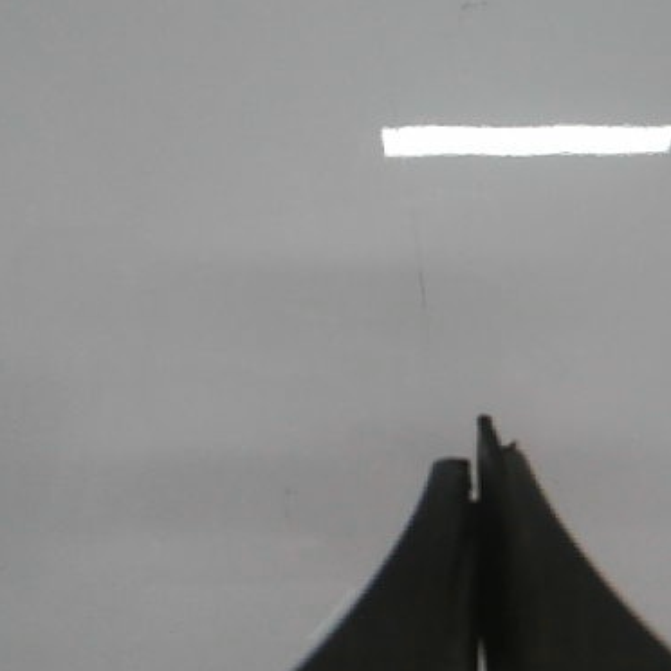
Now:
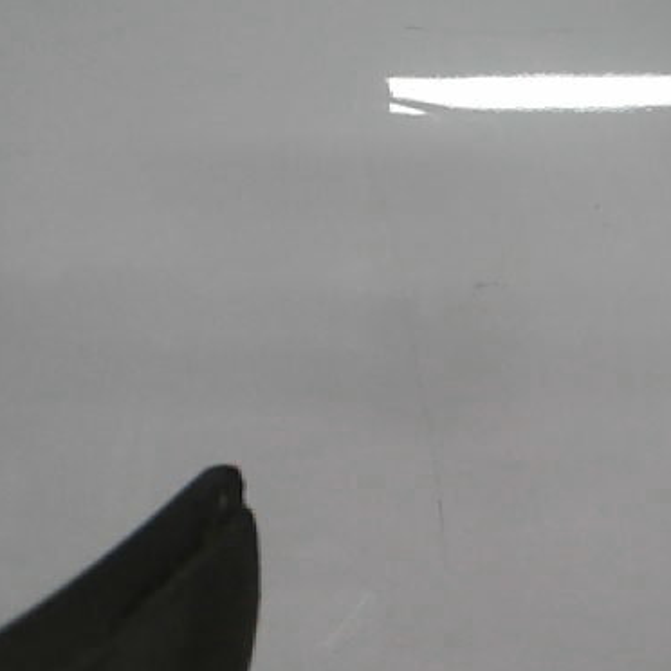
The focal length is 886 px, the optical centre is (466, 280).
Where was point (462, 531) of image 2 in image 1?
[446, 312]
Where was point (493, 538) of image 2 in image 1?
[482, 321]
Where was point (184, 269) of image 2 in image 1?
out of view
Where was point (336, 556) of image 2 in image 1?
[295, 345]
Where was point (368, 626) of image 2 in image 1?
[334, 435]
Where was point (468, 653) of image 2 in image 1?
hidden
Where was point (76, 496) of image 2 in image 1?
out of view
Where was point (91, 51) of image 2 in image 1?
out of view
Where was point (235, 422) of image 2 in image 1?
[175, 176]
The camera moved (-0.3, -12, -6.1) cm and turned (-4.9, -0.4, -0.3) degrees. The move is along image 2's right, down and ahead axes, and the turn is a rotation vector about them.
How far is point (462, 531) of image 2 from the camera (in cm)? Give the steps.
In image 1: (446, 312)
Lens distortion: small
Without the rotation = (446, 312) rotated by (4.9, 0.4, 0.3) degrees = (452, 236)
Parallax in y = 236 − 531 = -295 px
Pixels from centre = 236 − 280 = -44 px
Depth = (focal length × move down − pixels from centre × move ahead) / parallax = (886 × (-12) − (-44) × (-6.1)) / (-295) = (-10632 − 268.4) / (-295) = -10900.4 / (-295) = 37.0 cm
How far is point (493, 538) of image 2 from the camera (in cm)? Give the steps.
In image 1: (482, 321)
Lens distortion: small
Without the rotation = (482, 321) rotated by (4.9, 0.4, 0.3) degrees = (488, 245)
Parallax in y = 245 − 538 = -293 px
Pixels from centre = 245 − 280 = -35 px
Depth = (focal length × move down − pixels from centre × move ahead) / parallax = (886 × (-12) − (-35) × (-6.1)) / (-293) = (-10632 − 213.5) / (-293) = -10845.5 / (-293) = 37.0 cm
